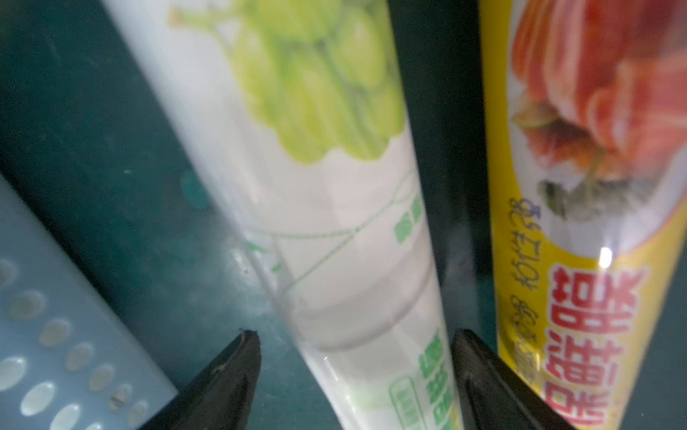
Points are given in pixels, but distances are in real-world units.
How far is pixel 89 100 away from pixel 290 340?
0.12 metres

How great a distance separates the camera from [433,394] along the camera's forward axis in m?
0.07

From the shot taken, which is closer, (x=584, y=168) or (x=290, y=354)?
(x=584, y=168)

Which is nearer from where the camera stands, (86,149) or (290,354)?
(86,149)

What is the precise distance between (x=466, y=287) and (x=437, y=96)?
78 mm

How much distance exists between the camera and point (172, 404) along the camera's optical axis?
0.06 m

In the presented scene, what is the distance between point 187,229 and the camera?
103 mm

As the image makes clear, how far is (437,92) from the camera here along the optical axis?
0.08m

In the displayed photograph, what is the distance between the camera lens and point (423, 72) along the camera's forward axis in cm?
7.5

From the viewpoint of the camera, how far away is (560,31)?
0.04m

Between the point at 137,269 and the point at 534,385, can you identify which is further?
the point at 137,269

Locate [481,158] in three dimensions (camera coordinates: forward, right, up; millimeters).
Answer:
(85, 46, 17)

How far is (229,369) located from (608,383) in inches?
4.41

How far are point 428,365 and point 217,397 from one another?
60 mm

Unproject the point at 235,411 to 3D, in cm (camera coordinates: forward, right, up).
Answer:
(8.1, -3.9, -6.3)

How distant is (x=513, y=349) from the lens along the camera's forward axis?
0.09 meters

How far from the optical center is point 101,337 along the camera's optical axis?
4.50 inches

